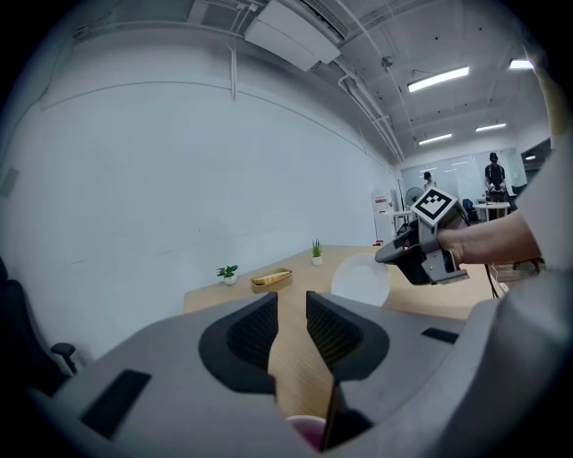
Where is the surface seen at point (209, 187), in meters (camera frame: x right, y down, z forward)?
(-0.453, -0.230, 0.686)

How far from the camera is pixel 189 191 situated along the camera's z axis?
61.9cm

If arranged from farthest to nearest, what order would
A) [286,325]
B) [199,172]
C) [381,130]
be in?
[381,130] > [199,172] > [286,325]

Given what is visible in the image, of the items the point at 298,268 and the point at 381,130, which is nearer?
the point at 298,268

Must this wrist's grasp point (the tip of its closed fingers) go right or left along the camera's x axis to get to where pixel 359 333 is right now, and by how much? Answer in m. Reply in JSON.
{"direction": "right", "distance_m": 0.024}

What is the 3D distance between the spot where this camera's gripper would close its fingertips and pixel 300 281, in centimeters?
46.0

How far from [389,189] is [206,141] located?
14.894 ft

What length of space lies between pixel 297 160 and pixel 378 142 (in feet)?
13.360

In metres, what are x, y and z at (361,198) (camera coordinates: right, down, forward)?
(1.128, -0.465, 1.946)

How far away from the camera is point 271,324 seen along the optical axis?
89 millimetres

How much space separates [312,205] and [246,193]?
612 millimetres

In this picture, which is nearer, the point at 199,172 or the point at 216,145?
the point at 199,172

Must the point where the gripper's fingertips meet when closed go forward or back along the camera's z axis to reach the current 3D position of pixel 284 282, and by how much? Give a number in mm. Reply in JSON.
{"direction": "forward", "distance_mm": 393}

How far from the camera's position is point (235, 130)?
2.611 ft

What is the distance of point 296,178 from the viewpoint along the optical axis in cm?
110.6

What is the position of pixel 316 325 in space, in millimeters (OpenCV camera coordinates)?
(19, 69, 83)

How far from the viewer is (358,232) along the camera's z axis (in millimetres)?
1758

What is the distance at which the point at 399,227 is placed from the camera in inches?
141.57

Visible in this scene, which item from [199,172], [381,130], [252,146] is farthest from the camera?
[381,130]

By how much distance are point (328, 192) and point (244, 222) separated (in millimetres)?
948

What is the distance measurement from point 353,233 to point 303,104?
5.753ft

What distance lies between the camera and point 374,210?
2.302 metres

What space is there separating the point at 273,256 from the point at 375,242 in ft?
6.867

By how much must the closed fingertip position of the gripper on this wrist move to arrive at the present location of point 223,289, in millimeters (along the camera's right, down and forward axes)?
(-306, 227, 439)

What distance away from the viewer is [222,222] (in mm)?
723

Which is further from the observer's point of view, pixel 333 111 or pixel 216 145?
pixel 333 111

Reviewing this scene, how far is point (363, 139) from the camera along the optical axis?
8.124ft
